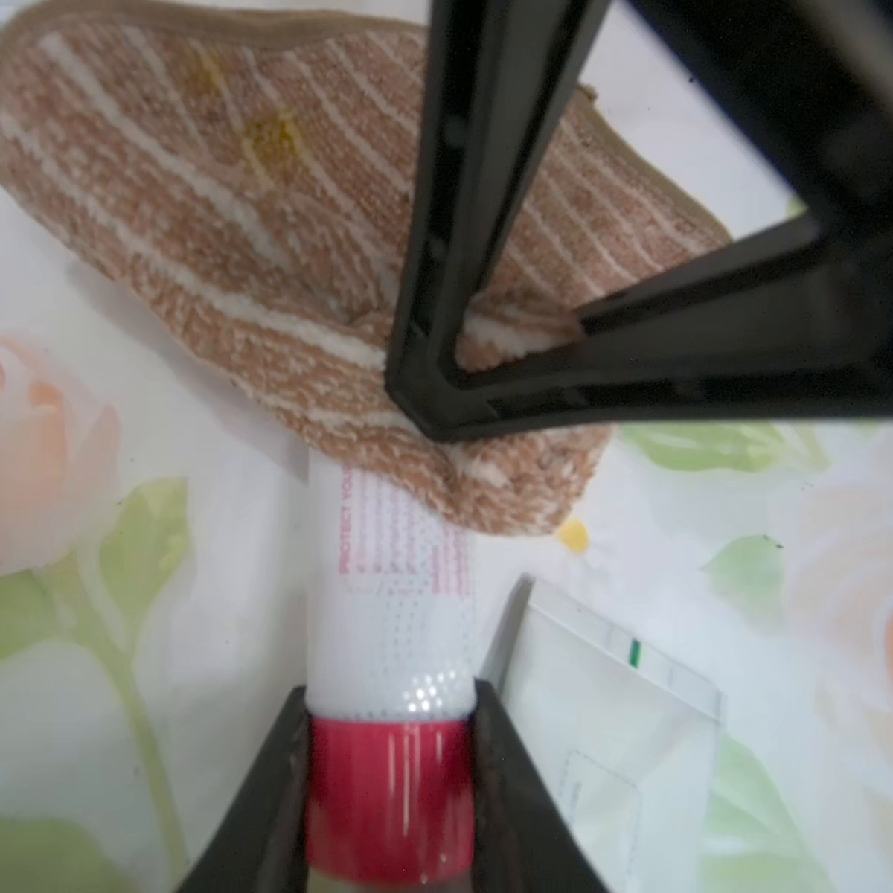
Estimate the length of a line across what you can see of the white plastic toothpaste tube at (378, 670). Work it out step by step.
True size ≈ 2.8 cm
Opposite edges: (308, 670), (473, 672)
Size in pixels = √((473 − 308)² + (672 − 670)²) = 165 px
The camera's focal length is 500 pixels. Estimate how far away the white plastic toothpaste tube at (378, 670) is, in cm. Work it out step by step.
Depth = focal length × true size / size in pixels = 500 × 2.8 / 165 = 8.5 cm
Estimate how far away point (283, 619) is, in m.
0.10
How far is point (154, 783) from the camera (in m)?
0.09
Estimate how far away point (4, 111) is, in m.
0.09
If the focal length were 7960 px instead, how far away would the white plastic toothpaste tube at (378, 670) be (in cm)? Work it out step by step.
Depth = focal length × true size / size in pixels = 7960 × 2.8 / 165 = 135.1 cm
